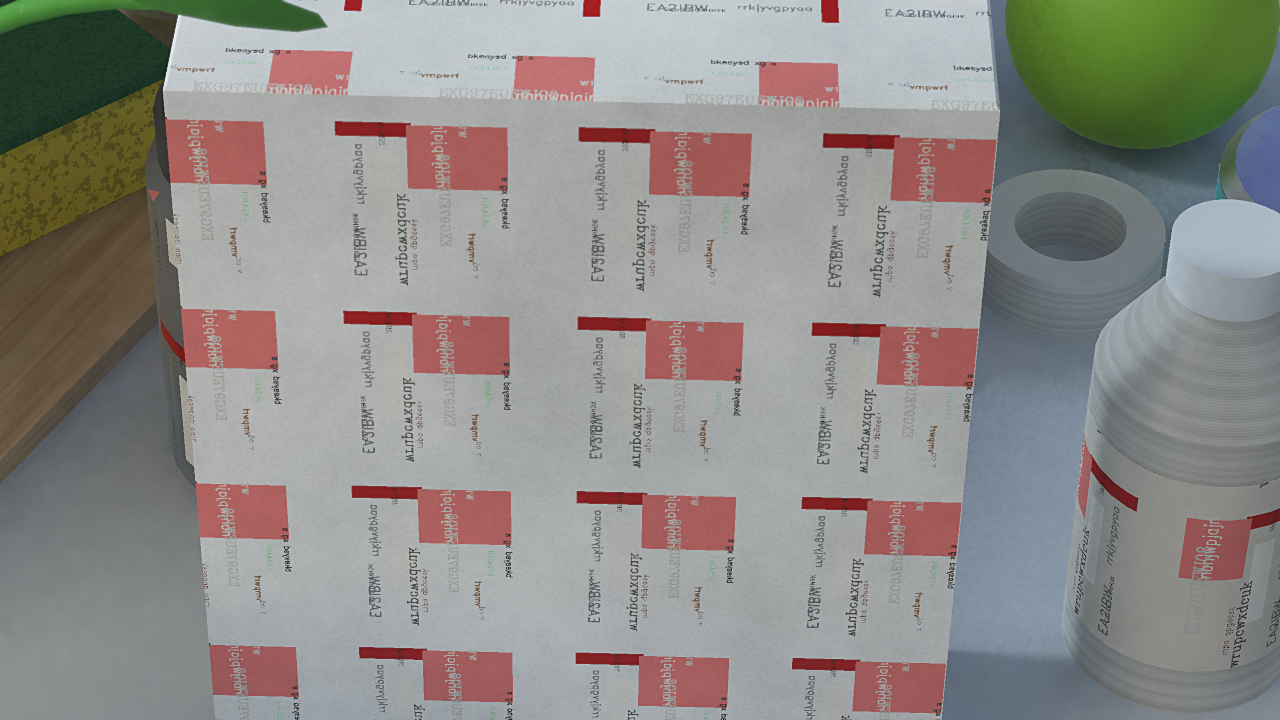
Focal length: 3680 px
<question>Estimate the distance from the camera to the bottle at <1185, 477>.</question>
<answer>Approx. 34.4 inches.</answer>
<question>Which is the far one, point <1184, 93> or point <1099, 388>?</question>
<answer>Point <1184, 93>.</answer>
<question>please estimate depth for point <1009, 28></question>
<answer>Approx. 42.9 inches.</answer>
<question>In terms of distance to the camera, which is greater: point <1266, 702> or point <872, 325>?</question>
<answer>Point <1266, 702>.</answer>
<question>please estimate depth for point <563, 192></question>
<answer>Approx. 30.4 inches.</answer>
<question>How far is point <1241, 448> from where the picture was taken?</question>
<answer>Approx. 34.1 inches.</answer>
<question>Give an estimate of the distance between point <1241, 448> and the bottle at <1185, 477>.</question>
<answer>Approx. 0.6 inches.</answer>
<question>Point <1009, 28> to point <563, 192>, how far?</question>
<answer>Approx. 13.6 inches.</answer>
